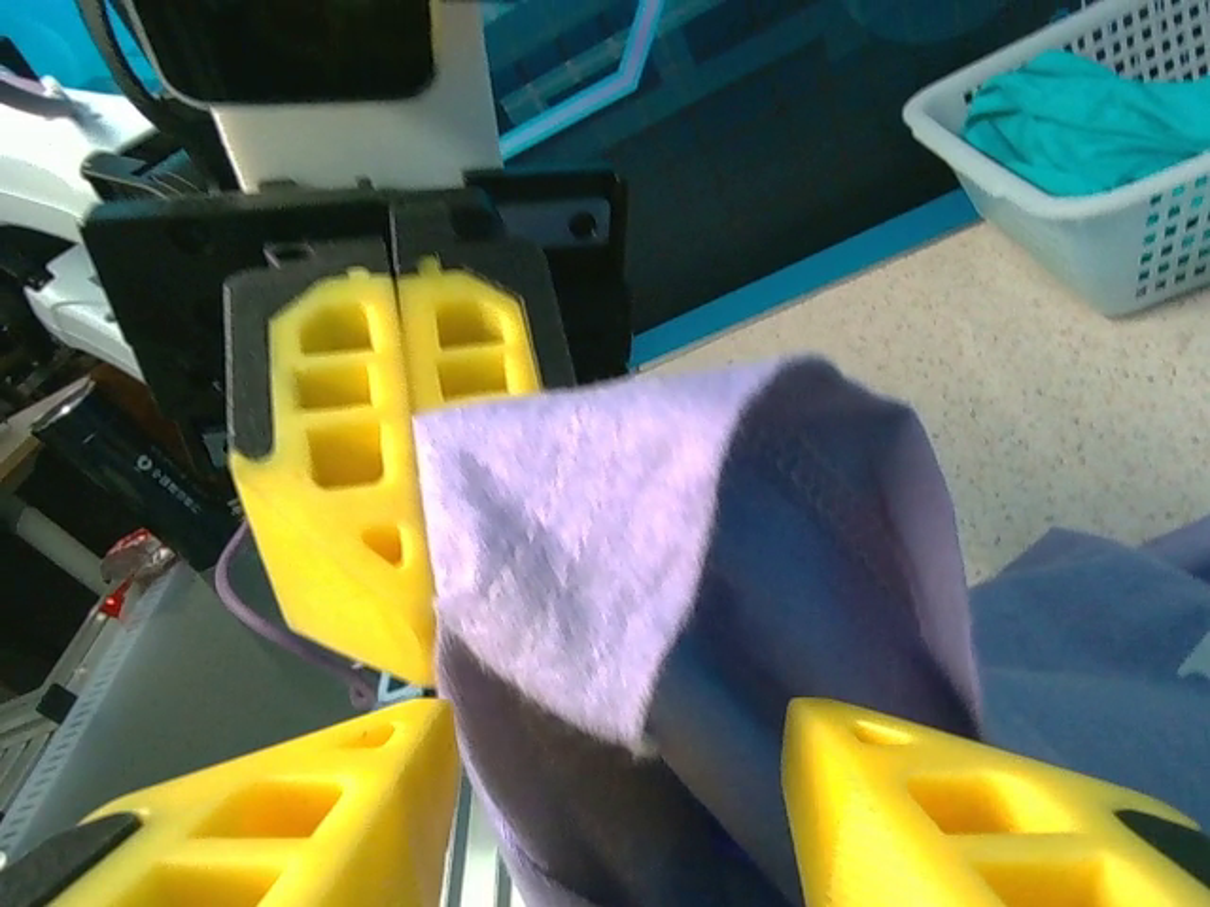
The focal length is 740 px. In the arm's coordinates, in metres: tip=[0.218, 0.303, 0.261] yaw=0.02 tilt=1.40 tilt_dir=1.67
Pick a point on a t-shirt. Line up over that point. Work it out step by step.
T-shirt: at (643, 548)
Going straight down, the gripper lands at: (618, 735)
Gap right in the image ≈ 0.014 m
Gap up in the image ≈ 0.007 m
Image right, in the arm's axes = (cos(yaw), sin(yaw)) = (cos(0.02), sin(0.02)) = (1.000, 0.020)
Image up, in the arm's axes = (-sin(yaw), cos(yaw)) = (-0.020, 1.000)
Move = gap right × image right + gap up × image up = 0.014 × (1.000, 0.020) + 0.007 × (-0.020, 1.000) = (0.014, 0.007) m
Target = tip + move = (0.218, 0.303) + (0.014, 0.007) = (0.232, 0.310) m
Distance to move = √(0.014² + 0.007²) = 0.016 m
Lined up already (within 0.02 m)? 0.016 < 0.02, so yes
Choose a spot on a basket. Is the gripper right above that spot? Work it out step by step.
Basket: at (1116, 208)
Going straight down, the gripper lands at: (618, 735)
Gap right in the image ≈ 0.213 m
Gap up in the image ≈ 0.315 m
Image right, in the arm's axes = (cos(yaw), sin(yaw)) = (cos(0.02), sin(0.02)) = (1.000, 0.020)
Image up, in the arm's axes = (-sin(yaw), cos(yaw)) = (-0.020, 1.000)
Move = gap right × image right + gap up × image up = 0.213 × (1.000, 0.020) + 0.315 × (-0.020, 1.000) = (0.207, 0.319) m
Target = tip + move = (0.218, 0.303) + (0.207, 0.319) = (0.425, 0.622) m
Distance to move = √(0.207² + 0.319²) = 0.380 m
Lined up (within 0.02 m)? 0.380 ≥ 0.02, so no
